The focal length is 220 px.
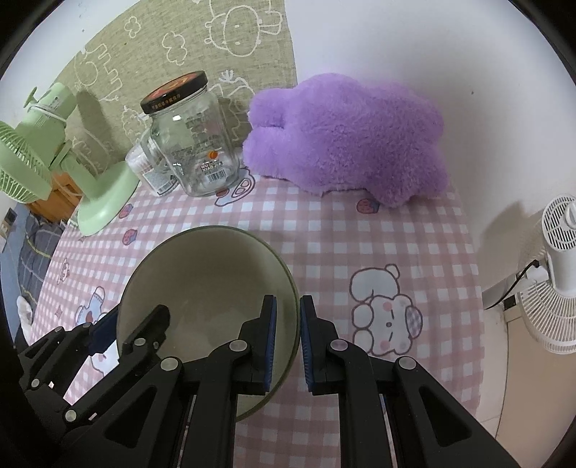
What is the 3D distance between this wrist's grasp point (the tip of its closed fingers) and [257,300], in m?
0.035

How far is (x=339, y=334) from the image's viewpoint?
162 millimetres

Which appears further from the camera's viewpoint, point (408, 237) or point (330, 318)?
point (408, 237)

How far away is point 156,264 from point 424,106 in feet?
0.921

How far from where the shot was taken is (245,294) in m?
0.162

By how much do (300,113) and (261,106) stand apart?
0.057 metres

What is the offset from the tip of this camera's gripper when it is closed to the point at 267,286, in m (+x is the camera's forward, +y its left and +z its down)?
(0.017, 0.014, -0.010)

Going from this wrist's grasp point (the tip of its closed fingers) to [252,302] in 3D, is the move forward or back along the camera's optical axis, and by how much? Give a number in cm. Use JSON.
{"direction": "forward", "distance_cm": 2.9}

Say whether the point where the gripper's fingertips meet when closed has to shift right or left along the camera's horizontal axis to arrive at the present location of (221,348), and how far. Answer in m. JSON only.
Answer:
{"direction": "left", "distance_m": 0.026}

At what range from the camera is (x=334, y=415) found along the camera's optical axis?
130 millimetres

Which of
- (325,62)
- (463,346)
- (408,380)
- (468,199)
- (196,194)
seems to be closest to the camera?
(408,380)

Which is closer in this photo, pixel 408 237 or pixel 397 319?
pixel 397 319

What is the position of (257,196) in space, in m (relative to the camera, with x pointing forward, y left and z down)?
(0.244, 0.033, -0.057)

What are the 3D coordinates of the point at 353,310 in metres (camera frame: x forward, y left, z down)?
(0.169, -0.055, 0.051)

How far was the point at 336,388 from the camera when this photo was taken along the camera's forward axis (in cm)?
6.6

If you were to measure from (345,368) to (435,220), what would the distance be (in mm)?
203

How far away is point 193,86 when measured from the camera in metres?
0.147

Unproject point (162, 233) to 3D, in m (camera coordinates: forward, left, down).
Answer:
(0.241, 0.151, -0.016)

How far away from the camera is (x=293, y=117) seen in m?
0.193

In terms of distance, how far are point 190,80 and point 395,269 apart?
0.251m

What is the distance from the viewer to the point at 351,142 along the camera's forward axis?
173 millimetres

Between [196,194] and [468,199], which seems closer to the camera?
[196,194]

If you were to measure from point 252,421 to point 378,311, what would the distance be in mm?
136

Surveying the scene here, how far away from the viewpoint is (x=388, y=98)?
0.154 m

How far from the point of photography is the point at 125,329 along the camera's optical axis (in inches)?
4.50

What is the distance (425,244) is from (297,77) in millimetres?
233

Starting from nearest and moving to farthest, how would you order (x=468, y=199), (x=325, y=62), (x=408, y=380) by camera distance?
(x=408, y=380)
(x=325, y=62)
(x=468, y=199)
